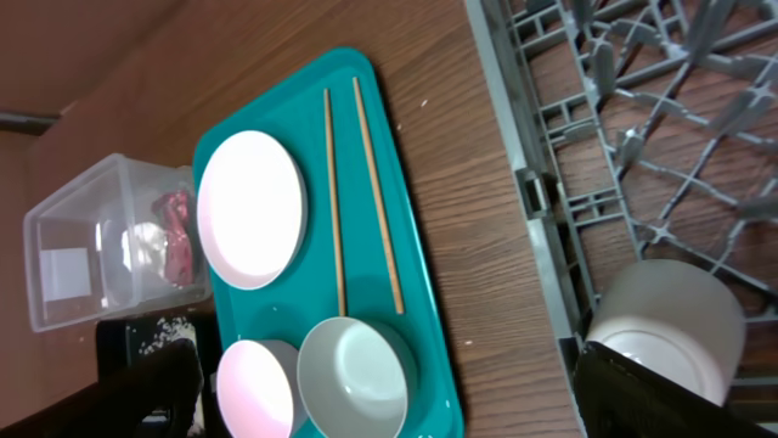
Tell me whether the jaws would still fall short of the small white plate located at (252, 213) once pushed 89 centimeters along their axis. Return JSON.
=> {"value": false}
Check the distance from my fingertips to the teal tray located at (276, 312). Measure in centimeters. Return JSON.
=> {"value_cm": 39.5}
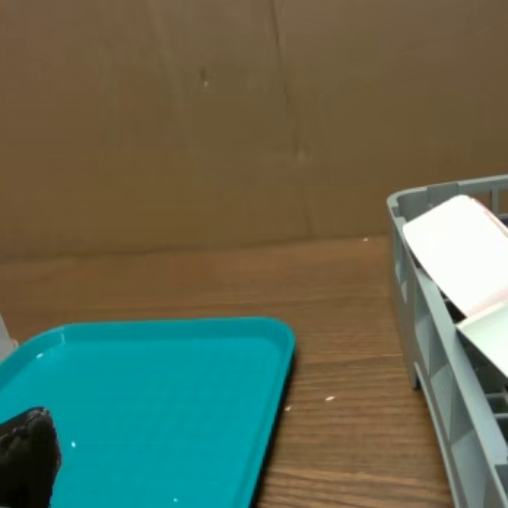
Tell me whether the jaws would still fall short of the teal tray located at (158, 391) once pushed 60 centimeters along their axis. Return JSON.
=> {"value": false}
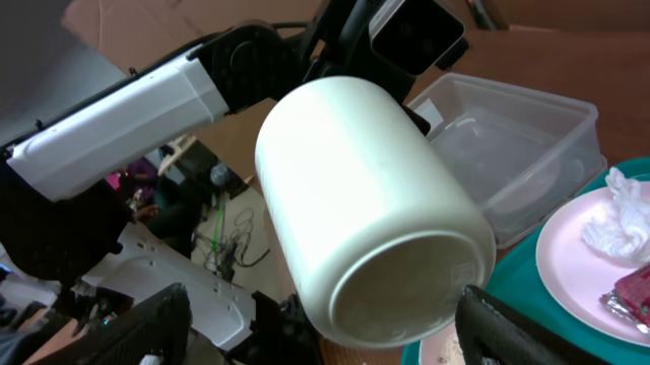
Tell me whether the jaws would still fall short of the plate located at (581, 274) once pushed 50 centimeters along their axis. Return JSON.
=> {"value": false}
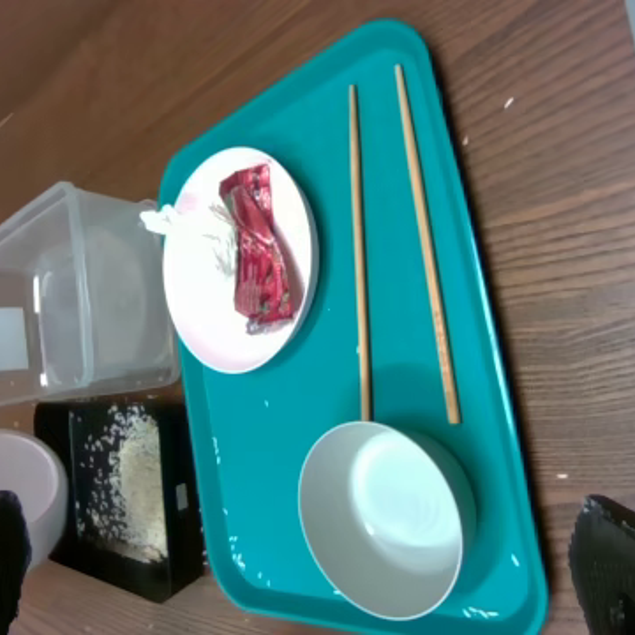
Tell me whether the jaws would still fall short of the teal tray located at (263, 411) once pushed 10 centimeters along their axis. Return JSON.
=> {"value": true}
